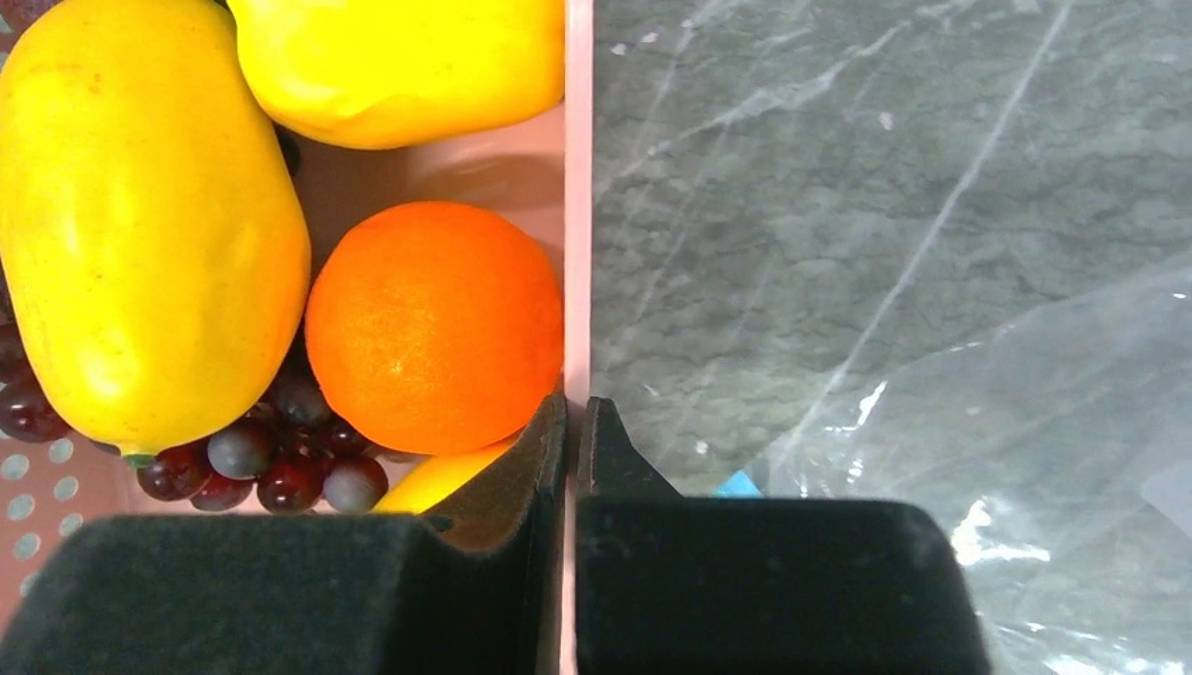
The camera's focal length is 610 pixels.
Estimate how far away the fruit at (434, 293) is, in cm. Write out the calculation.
True size ≈ 7.0 cm
Opposite edges: (434, 203), (434, 453)
Apparent size = 453 − 203 = 250 px
Distance from the camera = focal length × true size ÷ apparent size = 610 × 7.0 ÷ 250 = 17.1 cm
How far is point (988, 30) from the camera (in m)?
0.20
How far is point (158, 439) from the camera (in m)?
0.15
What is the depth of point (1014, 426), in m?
0.22
